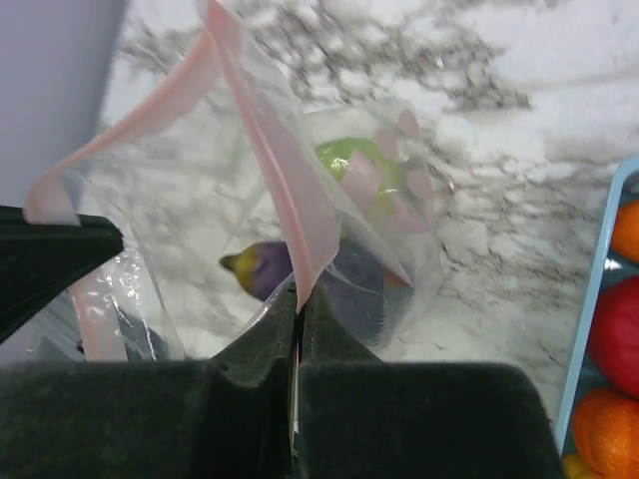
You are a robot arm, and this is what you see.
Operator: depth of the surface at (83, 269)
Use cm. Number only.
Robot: 16.2
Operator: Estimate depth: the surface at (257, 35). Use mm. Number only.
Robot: 446
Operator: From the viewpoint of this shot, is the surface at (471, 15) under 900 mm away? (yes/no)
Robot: yes
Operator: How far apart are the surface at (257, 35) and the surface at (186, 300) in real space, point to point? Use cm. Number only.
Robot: 33.1
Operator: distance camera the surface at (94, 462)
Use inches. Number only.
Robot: 1.1
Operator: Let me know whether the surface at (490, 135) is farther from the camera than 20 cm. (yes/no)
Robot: yes
